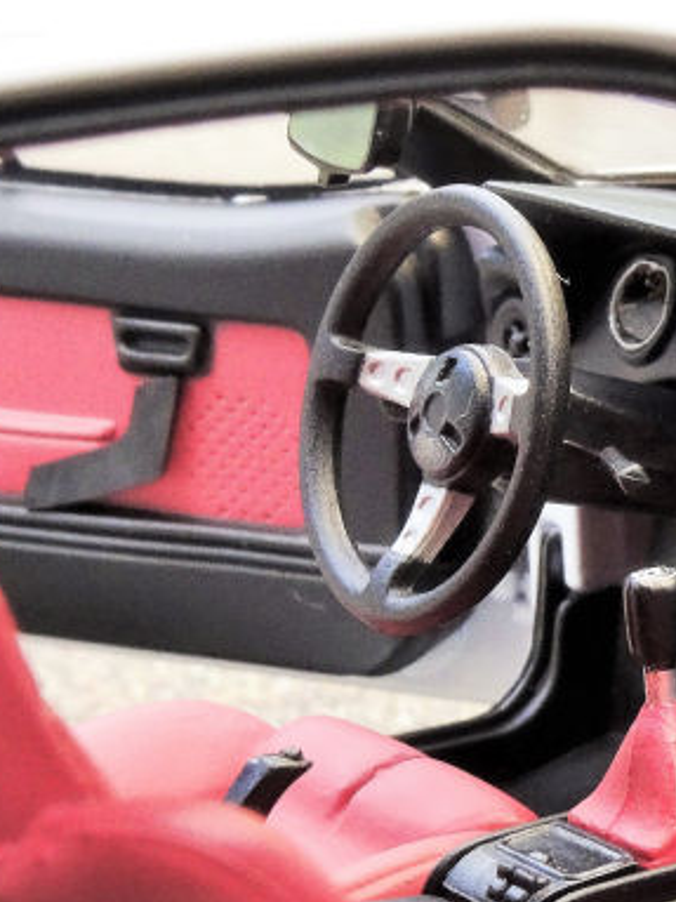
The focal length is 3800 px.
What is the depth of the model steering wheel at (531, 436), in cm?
16.8
